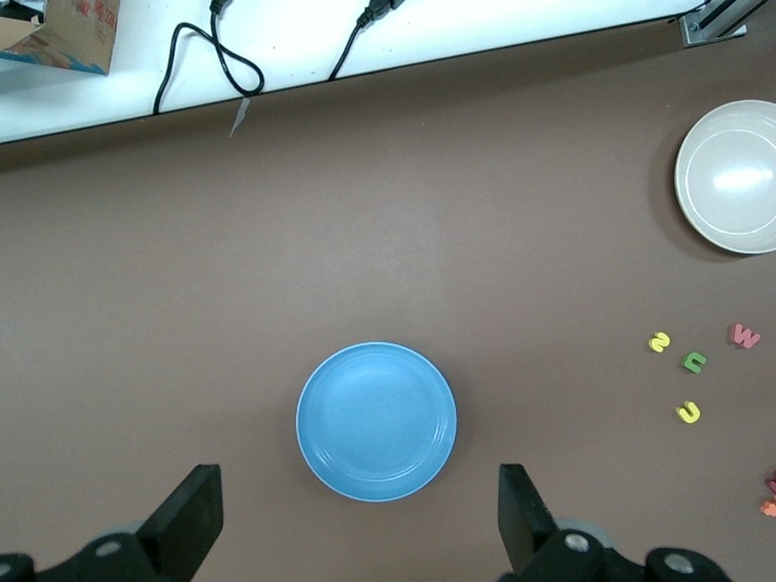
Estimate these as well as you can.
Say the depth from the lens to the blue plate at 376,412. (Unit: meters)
0.598

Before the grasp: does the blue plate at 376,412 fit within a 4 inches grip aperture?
No.

